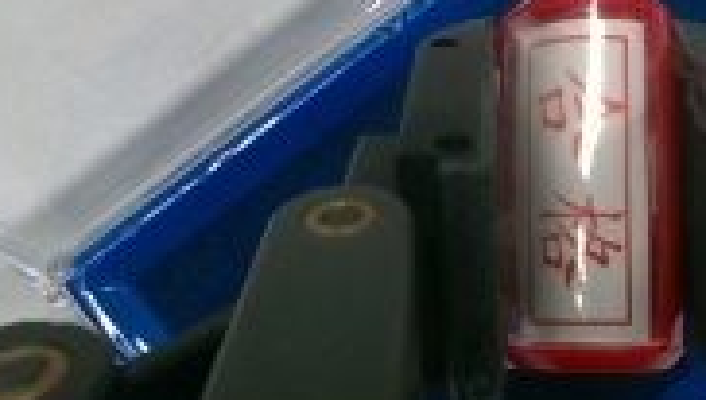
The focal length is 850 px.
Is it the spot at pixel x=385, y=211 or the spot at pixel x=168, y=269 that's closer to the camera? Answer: spot at pixel x=385, y=211
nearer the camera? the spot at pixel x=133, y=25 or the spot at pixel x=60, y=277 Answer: spot at pixel x=60, y=277
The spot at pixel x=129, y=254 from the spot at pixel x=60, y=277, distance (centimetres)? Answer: 1.1
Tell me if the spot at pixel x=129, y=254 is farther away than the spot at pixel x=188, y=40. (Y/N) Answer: N
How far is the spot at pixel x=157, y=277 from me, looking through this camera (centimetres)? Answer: 14.3
